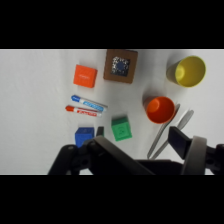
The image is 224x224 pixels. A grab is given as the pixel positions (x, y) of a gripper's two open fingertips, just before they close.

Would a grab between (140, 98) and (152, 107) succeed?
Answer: Yes

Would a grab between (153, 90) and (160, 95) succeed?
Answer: No

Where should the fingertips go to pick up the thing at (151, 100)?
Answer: [[143, 100], [150, 104]]

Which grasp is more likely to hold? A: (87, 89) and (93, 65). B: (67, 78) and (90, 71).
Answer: A

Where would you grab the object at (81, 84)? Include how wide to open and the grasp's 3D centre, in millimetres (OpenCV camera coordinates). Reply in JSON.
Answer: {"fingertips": [[73, 73], [98, 80]], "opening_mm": 79, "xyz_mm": [-82, -115, 380]}

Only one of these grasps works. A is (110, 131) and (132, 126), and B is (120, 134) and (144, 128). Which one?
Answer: A

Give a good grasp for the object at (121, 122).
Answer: [[110, 131], [131, 125]]

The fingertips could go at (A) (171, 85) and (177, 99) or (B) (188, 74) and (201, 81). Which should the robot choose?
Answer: B

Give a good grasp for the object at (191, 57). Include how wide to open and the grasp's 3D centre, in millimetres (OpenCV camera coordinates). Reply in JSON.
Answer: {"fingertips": [[184, 88], [185, 56]], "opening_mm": 90, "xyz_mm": [208, -117, 347]}

